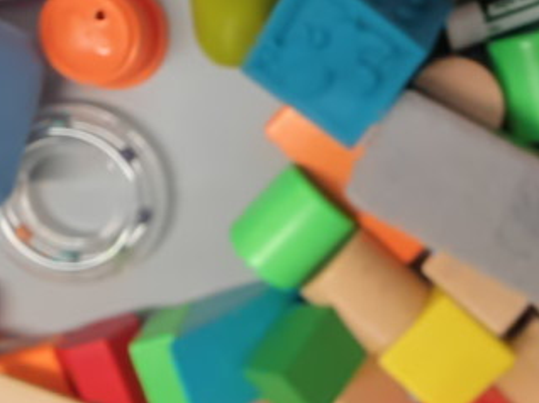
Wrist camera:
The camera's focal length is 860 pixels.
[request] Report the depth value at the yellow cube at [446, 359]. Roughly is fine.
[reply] 15 in.
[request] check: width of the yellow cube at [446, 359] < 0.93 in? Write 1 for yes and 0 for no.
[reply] 0
